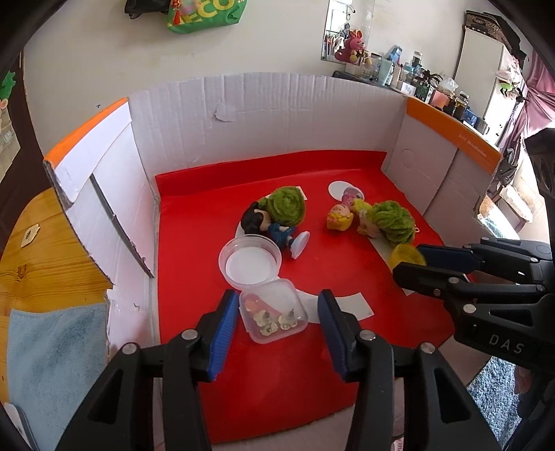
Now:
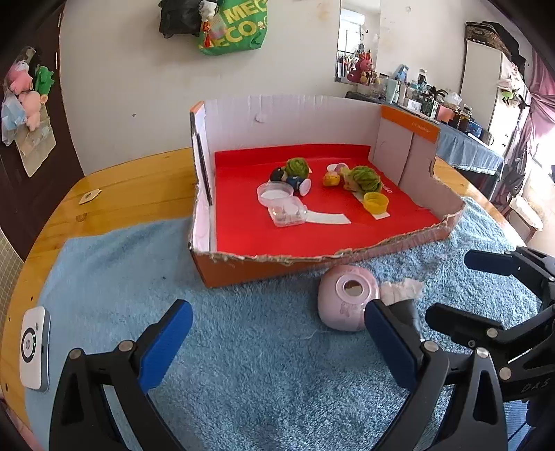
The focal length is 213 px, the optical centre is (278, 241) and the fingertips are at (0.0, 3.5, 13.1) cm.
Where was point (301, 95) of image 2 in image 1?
[292, 73]
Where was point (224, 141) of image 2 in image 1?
[167, 157]
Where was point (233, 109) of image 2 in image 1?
[179, 103]
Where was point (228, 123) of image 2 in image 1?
[171, 126]
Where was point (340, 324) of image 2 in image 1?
out of view
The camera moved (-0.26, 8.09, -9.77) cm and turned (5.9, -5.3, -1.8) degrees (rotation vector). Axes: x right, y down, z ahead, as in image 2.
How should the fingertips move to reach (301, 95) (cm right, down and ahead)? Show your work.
Match in image 1: (292, 73)
Lens distortion: too large to triangulate
Estimated depth ≈ 24.7 cm
Right of the camera ≈ 3.3 cm
Down from the camera ≈ -20.5 cm
From the fingertips = (right, down, depth) - fingertips = (3.3, -20.5, 24.7) - (0.0, 3.5, 13.1) = (3.3, -24.0, 11.6) cm
Between the fingers? no
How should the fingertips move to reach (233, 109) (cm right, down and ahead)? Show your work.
Match in image 1: (179, 103)
Lens distortion: too large to triangulate
Estimated depth ≈ 24.0 cm
Right of the camera ≈ -5.9 cm
Down from the camera ≈ -17.5 cm
From the fingertips = (right, down, depth) - fingertips = (-5.9, -17.5, 24.0) - (0.0, 3.5, 13.1) = (-5.9, -21.0, 10.9) cm
Between the fingers? no
